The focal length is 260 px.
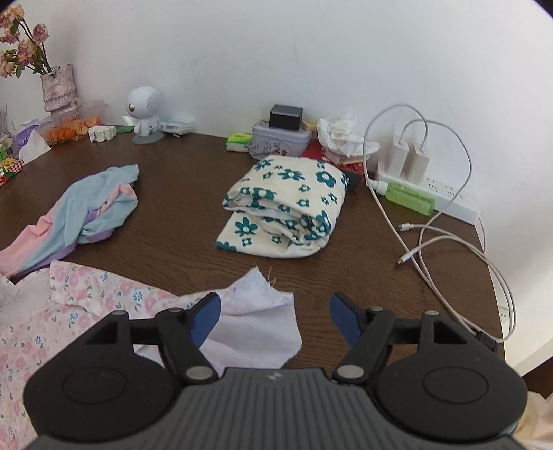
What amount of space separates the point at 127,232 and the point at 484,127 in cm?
60.9

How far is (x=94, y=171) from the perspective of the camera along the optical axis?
1.391 ft

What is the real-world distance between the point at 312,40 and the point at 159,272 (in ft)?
1.46

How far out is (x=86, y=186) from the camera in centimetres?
32.5

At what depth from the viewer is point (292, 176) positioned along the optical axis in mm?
323

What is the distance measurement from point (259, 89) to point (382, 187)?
30.5cm

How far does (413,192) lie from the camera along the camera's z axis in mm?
387

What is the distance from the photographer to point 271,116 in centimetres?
42.5

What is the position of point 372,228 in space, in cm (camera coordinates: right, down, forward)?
(13.6, -0.9, 34.9)

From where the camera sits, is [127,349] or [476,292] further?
[476,292]

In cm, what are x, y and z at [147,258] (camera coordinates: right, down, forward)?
(-15.3, 2.8, 27.9)

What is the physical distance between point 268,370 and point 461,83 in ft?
1.63

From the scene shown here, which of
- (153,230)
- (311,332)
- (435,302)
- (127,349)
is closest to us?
(127,349)

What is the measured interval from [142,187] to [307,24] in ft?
1.34

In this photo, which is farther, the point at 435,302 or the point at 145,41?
the point at 145,41

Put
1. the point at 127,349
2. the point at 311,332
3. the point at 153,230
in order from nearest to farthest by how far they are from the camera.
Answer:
the point at 127,349, the point at 311,332, the point at 153,230

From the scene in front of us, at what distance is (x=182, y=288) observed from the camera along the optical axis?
254 mm

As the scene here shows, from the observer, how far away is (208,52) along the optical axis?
1.424 feet

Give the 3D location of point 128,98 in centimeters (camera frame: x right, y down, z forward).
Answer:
(-33.6, -30.7, 45.4)

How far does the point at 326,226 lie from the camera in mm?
271

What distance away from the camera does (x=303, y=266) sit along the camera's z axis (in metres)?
0.29

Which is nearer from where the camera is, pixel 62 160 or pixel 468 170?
pixel 468 170

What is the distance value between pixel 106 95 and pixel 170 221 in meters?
0.62
